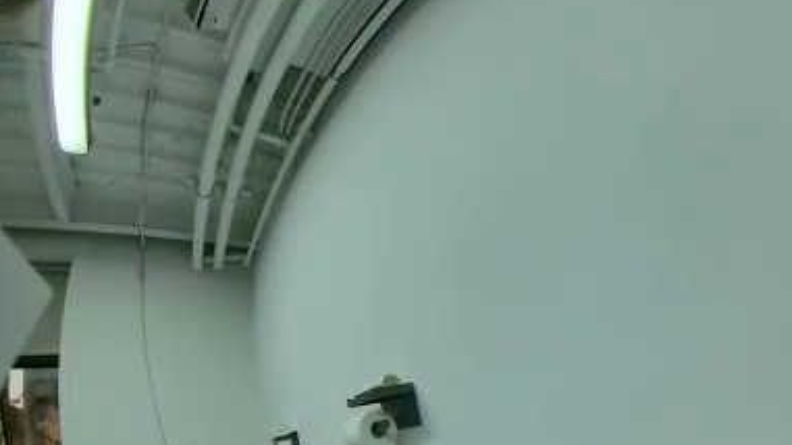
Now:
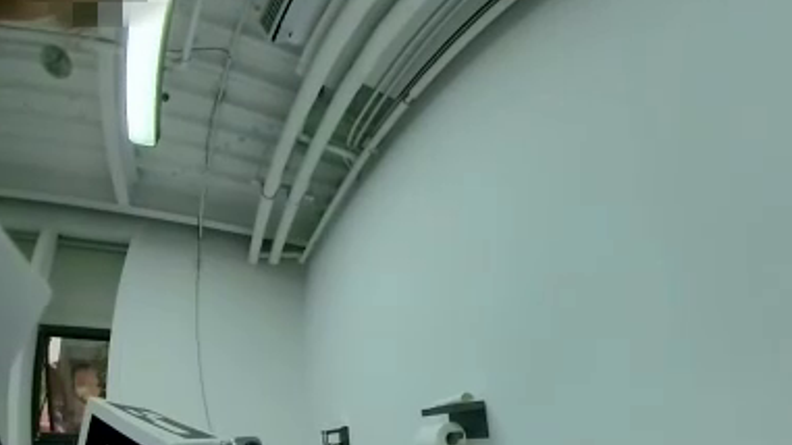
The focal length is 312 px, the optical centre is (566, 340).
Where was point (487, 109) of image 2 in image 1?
[411, 69]
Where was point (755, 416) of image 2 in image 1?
[723, 365]
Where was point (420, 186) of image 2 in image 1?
[347, 160]
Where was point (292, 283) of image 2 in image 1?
[238, 288]
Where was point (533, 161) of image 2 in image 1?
[453, 109]
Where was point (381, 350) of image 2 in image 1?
[316, 343]
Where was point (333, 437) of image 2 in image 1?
[283, 444]
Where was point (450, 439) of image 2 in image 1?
[375, 430]
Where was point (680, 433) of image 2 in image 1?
[631, 396]
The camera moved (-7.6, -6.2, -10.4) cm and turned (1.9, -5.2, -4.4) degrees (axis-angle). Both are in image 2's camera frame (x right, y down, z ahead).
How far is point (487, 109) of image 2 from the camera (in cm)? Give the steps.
Same point in image 1: (411, 69)
Lens distortion: too large to triangulate
Depth ≈ 87.3 cm
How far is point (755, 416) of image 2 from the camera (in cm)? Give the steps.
Same point in image 1: (723, 365)
Lens distortion: too large to triangulate
Depth ≈ 43.1 cm
